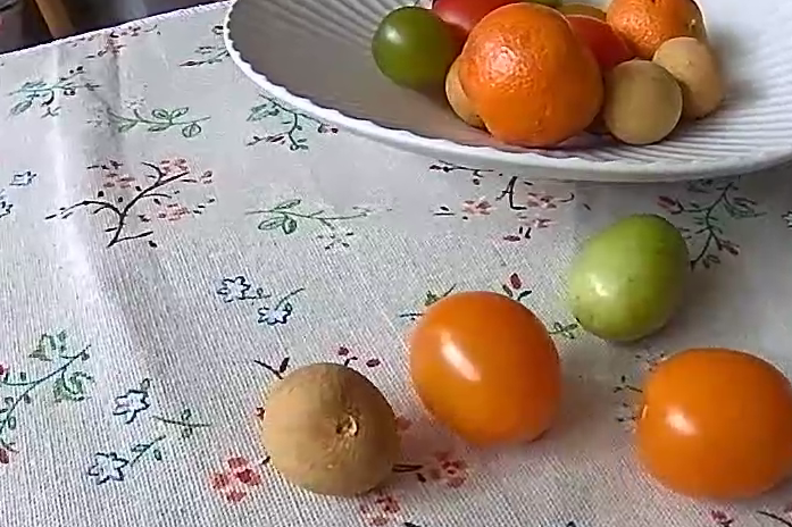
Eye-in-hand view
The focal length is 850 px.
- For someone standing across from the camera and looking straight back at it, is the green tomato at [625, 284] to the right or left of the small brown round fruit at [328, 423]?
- left
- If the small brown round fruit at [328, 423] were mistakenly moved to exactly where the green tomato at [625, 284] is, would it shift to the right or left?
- right
